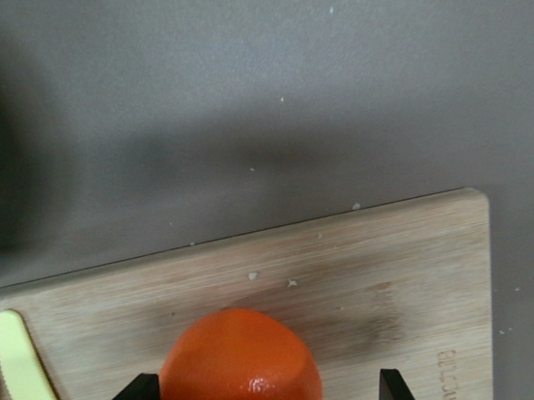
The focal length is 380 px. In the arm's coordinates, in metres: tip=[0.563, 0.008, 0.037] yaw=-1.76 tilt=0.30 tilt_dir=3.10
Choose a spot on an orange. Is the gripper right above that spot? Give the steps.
Orange: pixel (242, 388)
Spot straight below the gripper: (270, 377)
Error right in the picture ≈ -0.010 m
Error up in the picture ≈ 0.014 m, ignoring height (the point only appears below the landing spot because of the viewpoint)
Picture right, in the arm's axes = (cos(yaw), sin(yaw)) = (cos(-1.76), sin(-1.76)) = (-0.188, -0.982)
Picture up, in the arm's axes = (-sin(yaw), cos(yaw)) = (0.982, -0.188)
Move = error right · picture right + error up · picture up = -0.010 · (-0.188, -0.982) + 0.014 · (0.982, -0.188) = (0.016, 0.007) m
Goal = tip + move = (0.563, 0.008) + (0.016, 0.007) = (0.579, 0.015) m
Length of the move = √(0.016² + 0.007²) = 0.017 m
Lined up (within 0.02 m)? 0.017 < 0.02, so yes
